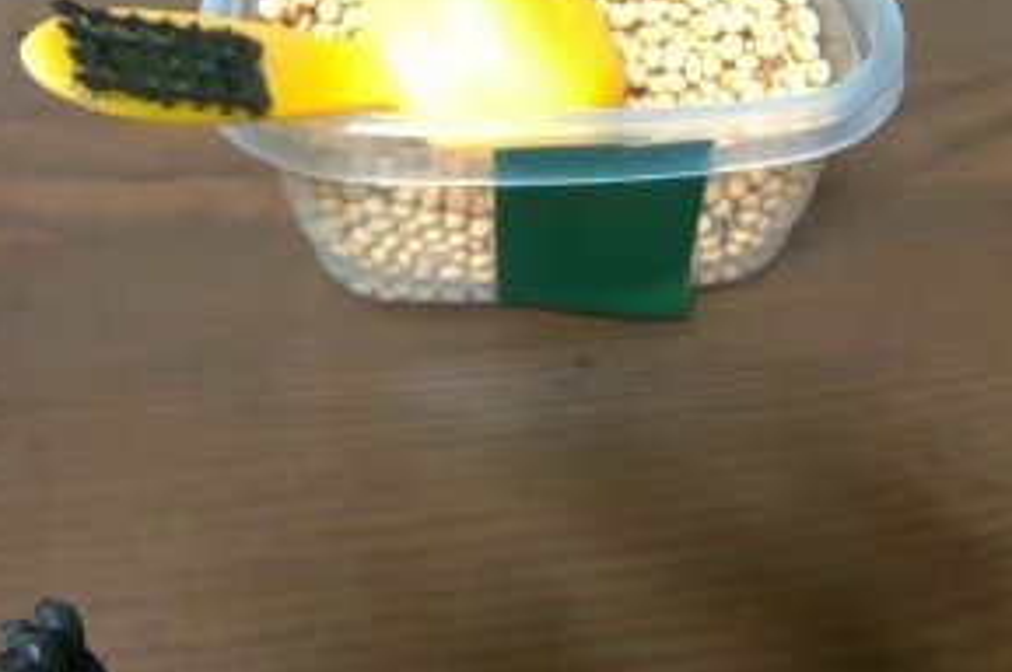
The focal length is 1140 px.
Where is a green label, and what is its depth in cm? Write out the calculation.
Location: (600, 204)
Edges: (498, 231), (695, 231)
Span in pixels = 695 - 498 = 197 px
Real span ≈ 4.5 cm
Distance = focal length * real span / span in pixels = 1140 * 4.5 / 197 = 26.0 cm
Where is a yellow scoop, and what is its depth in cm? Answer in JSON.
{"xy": [484, 47], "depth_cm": 23.8}
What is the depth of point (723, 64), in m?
0.289
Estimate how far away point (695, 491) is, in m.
0.260
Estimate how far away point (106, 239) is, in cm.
29.8
